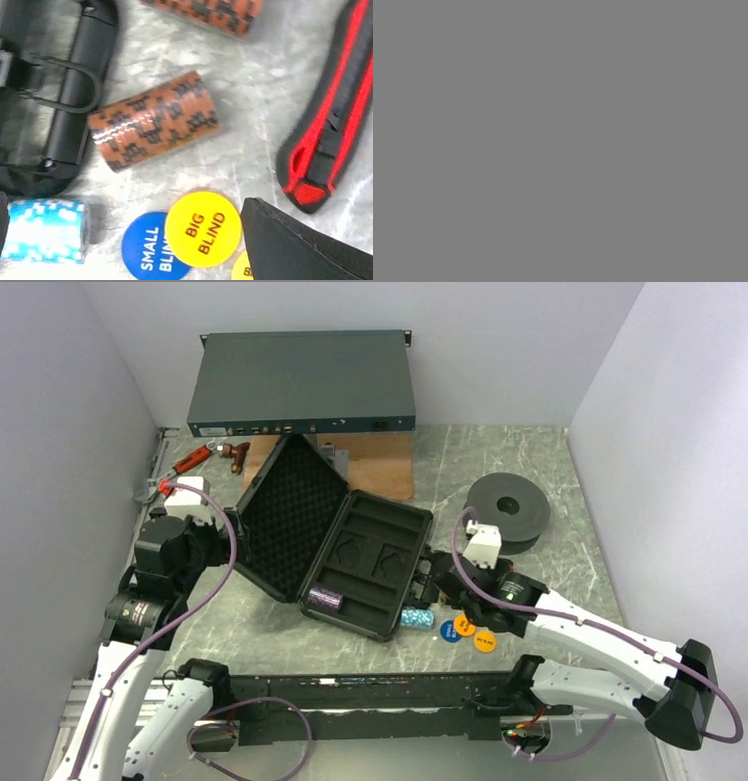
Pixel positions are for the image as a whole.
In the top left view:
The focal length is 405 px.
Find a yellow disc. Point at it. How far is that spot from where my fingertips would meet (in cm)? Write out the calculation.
Where the fingertips would meet: at (123, 205), depth ≈ 14.9 cm
Yellow disc: at (205, 227), depth ≈ 25.8 cm
Ahead = object depth − fingertip depth = 25.8 − 14.9 = 10.9 cm
Right of the fingertips ≈ 4.8 cm
Down from the fingertips ≈ 2.8 cm
Distance = √(ahead² + right² + down²) = √(10.9² + 4.8² + 2.8²) = 12.2 cm
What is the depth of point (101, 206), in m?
0.269
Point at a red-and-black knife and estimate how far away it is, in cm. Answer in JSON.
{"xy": [342, 83], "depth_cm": 23.9}
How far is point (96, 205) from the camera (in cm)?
26.9
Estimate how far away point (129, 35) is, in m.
0.261
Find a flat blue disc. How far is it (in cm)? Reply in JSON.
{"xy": [156, 248], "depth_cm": 26.4}
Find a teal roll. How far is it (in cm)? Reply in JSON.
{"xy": [47, 229], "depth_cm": 23.3}
